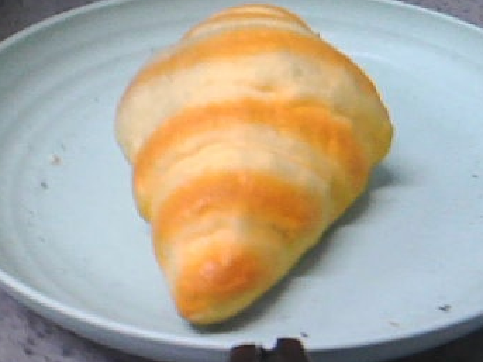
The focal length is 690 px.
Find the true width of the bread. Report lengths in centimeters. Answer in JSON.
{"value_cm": 7.5}

